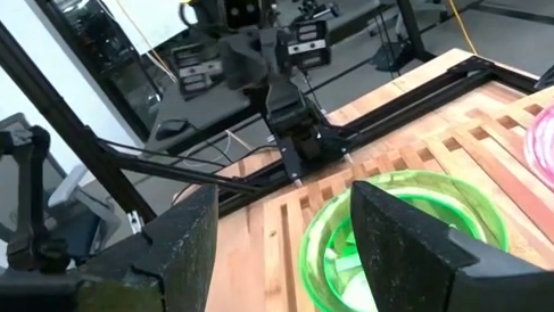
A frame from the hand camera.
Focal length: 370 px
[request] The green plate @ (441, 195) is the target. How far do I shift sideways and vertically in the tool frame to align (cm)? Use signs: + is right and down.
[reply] 15.8, 10.8
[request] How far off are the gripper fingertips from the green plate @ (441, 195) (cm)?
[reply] 26.9
